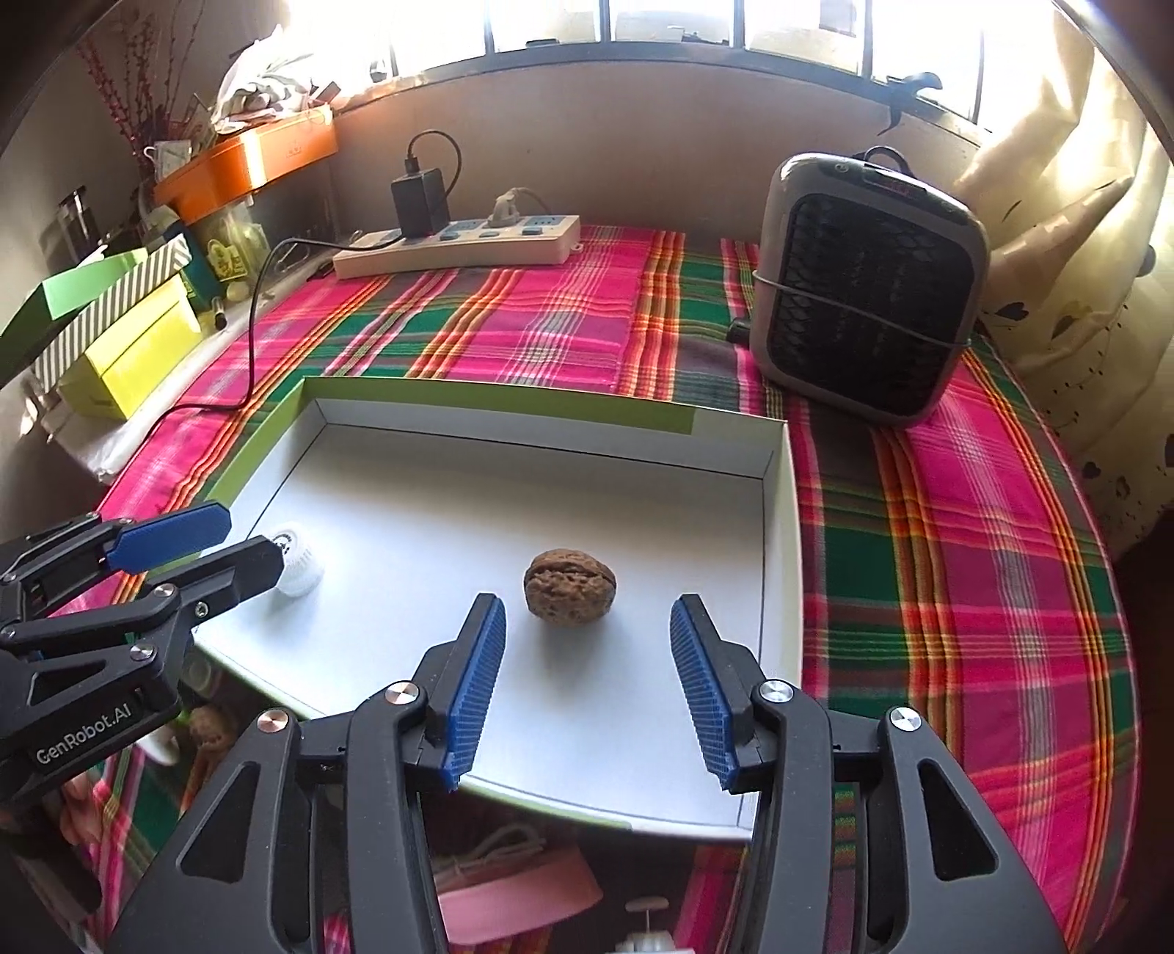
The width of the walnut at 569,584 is 2.9 cm.
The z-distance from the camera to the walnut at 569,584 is 13.7 cm.
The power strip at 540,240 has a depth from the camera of 33.0 cm.
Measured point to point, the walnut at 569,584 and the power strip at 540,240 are 30.7 cm apart.
